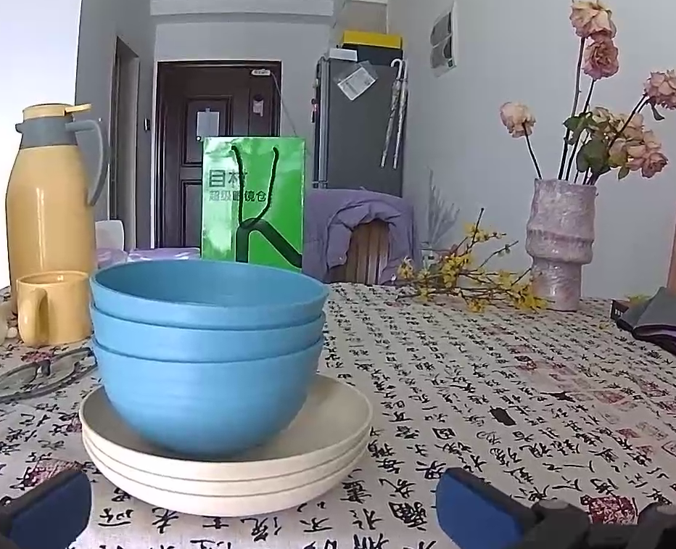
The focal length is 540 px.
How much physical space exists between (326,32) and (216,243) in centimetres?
485.9

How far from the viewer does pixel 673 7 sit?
102.8 cm

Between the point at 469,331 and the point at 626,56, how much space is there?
1045 mm

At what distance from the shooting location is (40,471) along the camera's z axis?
31.4 centimetres

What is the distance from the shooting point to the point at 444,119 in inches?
111.65

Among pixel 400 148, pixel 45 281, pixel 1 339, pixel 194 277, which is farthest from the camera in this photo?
pixel 400 148

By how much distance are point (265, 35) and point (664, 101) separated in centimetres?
480.3

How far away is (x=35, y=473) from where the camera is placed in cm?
31.0

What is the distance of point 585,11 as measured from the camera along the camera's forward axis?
2.527 ft

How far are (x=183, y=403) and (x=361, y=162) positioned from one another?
11.373ft

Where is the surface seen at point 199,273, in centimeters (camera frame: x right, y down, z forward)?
(-10.3, -0.1, 39.8)

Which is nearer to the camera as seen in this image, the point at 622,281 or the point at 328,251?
the point at 622,281

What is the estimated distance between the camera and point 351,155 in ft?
11.896

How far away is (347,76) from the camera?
351.3 cm

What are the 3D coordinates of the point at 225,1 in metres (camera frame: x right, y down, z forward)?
(-0.977, -2.640, 4.654)

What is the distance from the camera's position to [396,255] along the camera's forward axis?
1628mm

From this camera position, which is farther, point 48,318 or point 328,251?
point 328,251

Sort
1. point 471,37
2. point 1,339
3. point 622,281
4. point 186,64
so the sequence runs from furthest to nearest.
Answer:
1. point 186,64
2. point 471,37
3. point 622,281
4. point 1,339

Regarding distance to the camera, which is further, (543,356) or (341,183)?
(341,183)

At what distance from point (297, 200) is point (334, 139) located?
109.37 inches

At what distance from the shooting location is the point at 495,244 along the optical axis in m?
2.198

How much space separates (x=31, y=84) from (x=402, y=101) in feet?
7.819

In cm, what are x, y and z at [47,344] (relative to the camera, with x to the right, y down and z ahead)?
(-35.5, 8.0, 59.5)
